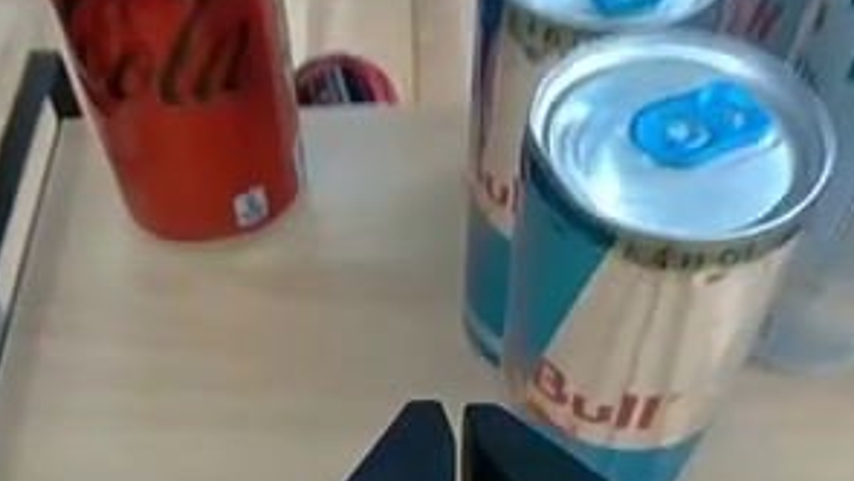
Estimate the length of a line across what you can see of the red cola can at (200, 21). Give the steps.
Physical size ≈ 6.1 cm
Endpoints: (68, 41), (283, 10)
Apparent size = √((283 - 68)² + (41 - 10)²) = 217 px
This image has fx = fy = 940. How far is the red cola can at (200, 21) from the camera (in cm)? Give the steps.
Distance from the camera = focal length · physical size / apparent size = 940 · 6.1 / 217 = 26.4 cm
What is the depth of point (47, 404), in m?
0.292
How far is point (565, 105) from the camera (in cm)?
17.1
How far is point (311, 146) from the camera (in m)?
0.353
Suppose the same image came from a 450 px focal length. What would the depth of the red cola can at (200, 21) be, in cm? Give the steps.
Distance from the camera = focal length · physical size / apparent size = 450 · 6.1 / 217 = 12.6 cm
